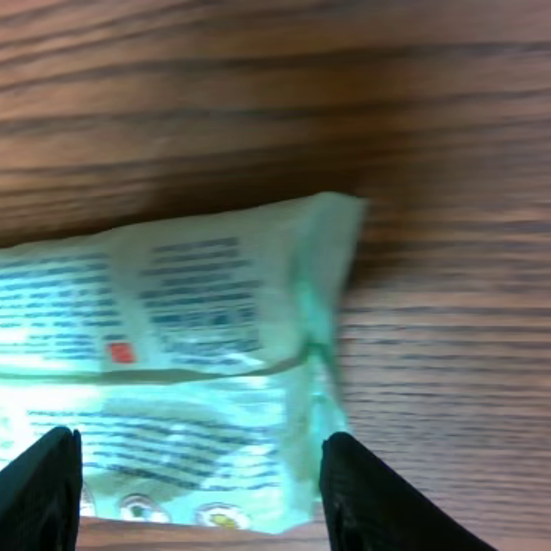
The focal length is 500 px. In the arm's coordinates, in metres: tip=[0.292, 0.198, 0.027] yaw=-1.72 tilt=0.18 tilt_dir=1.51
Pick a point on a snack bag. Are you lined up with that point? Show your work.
Snack bag: at (140, 334)
Going straight down, the gripper lands at: (220, 393)
Offset right in the image ~ -0.018 m
Offset up in the image ~ 0.011 m
Image right, in the arm's axes = (cos(yaw), sin(yaw)) = (cos(-1.72), sin(-1.72)) = (-0.149, -0.989)
Image up, in the arm's axes = (-sin(yaw), cos(yaw)) = (0.989, -0.149)
Move = offset right * image right + offset up * image up = -0.018 * (-0.149, -0.989) + 0.011 * (0.989, -0.149) = (0.014, 0.016) m
Target = tip + move = (0.292, 0.198) + (0.014, 0.016) = (0.306, 0.214) m
Length of the move = sqrt(0.014**2 + 0.016**2) = 0.021 m
Lined up (within 0.02 m)? 0.021 >= 0.02, so no
